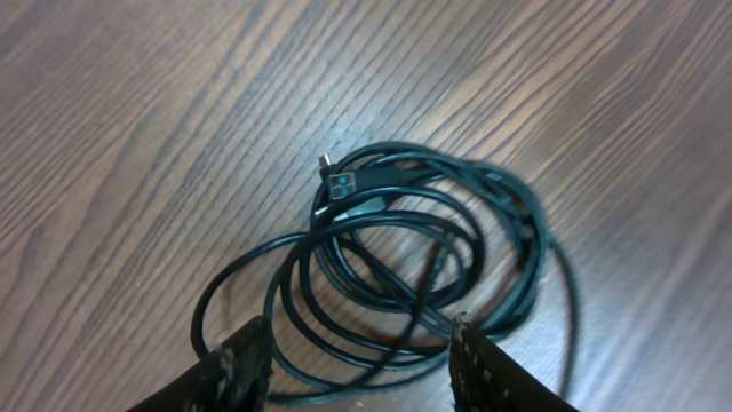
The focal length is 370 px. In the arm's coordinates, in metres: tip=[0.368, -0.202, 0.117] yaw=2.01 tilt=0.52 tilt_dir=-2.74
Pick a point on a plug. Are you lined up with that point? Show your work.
Plug: pixel (334, 180)
Where the gripper would land: (360, 279)
Error right in the image ~ -0.014 m
Error up in the image ~ 0.052 m
Image right, in the arm's axes = (cos(yaw), sin(yaw)) = (cos(2.01), sin(2.01)) = (-0.425, 0.905)
Image up, in the arm's axes = (-sin(yaw), cos(yaw)) = (-0.905, -0.425)
Move = error right * image right + error up * image up = -0.014 * (-0.425, 0.905) + 0.052 * (-0.905, -0.425) = (-0.041, -0.035) m
Target = tip + move = (0.368, -0.202) + (-0.041, -0.035) = (0.327, -0.237) m
Length of the move = sqrt((-0.041)**2 + (-0.035)**2) = 0.054 m
Lined up (within 0.02 m)? 0.054 >= 0.02, so no
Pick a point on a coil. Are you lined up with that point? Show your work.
Coil: pixel (423, 263)
Where the gripper would land: (360, 279)
Error right in the image ~ 0.037 m
Error up in the image ~ 0.008 m
Image right, in the arm's axes = (cos(yaw), sin(yaw)) = (cos(2.01), sin(2.01)) = (-0.425, 0.905)
Image up, in the arm's axes = (-sin(yaw), cos(yaw)) = (-0.905, -0.425)
Move = error right * image right + error up * image up = 0.037 * (-0.425, 0.905) + 0.008 * (-0.905, -0.425) = (-0.023, 0.030) m
Target = tip + move = (0.368, -0.202) + (-0.023, 0.030) = (0.345, -0.172) m
Length of the move = sqrt((-0.023)**2 + 0.030**2) = 0.038 m
Lined up (within 0.02 m)? 0.038 >= 0.02, so no
